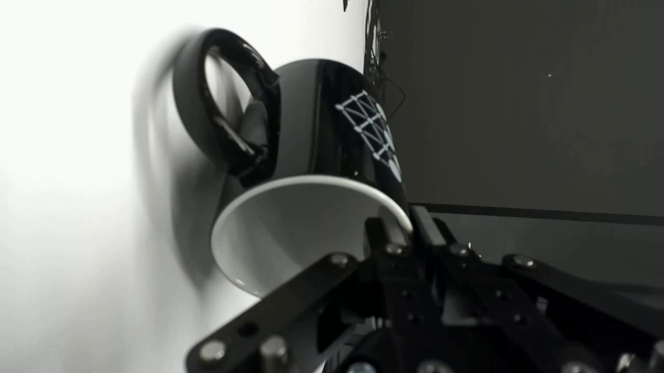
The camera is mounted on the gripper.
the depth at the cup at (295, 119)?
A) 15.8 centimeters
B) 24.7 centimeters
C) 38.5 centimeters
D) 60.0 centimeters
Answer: A
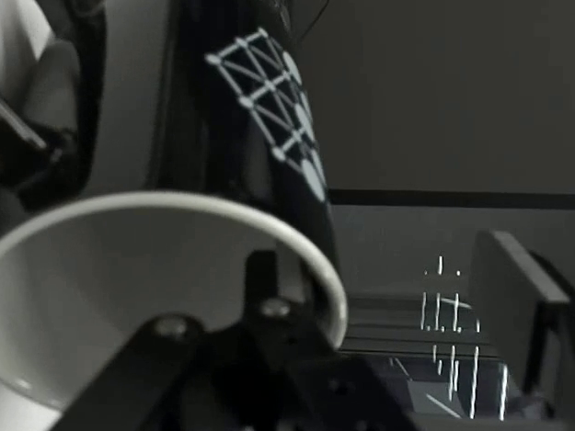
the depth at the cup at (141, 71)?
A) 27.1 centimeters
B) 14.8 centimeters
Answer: B
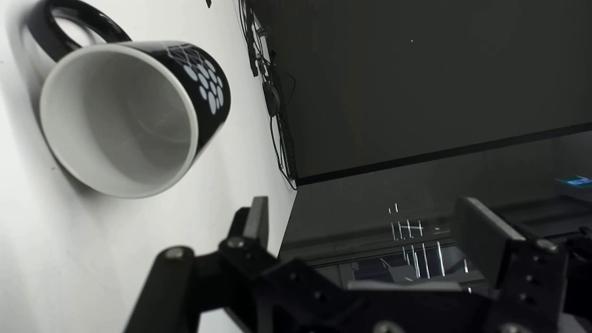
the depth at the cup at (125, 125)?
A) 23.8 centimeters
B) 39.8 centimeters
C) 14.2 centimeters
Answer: A
